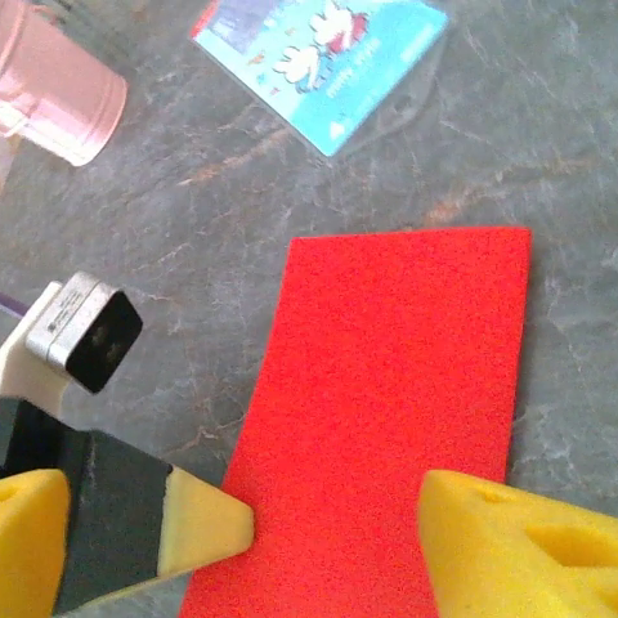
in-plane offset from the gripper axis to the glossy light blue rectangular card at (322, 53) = 4.2 centimetres to the right; 7.6 centimetres up.
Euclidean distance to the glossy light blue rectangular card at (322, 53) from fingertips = 25.0 centimetres.
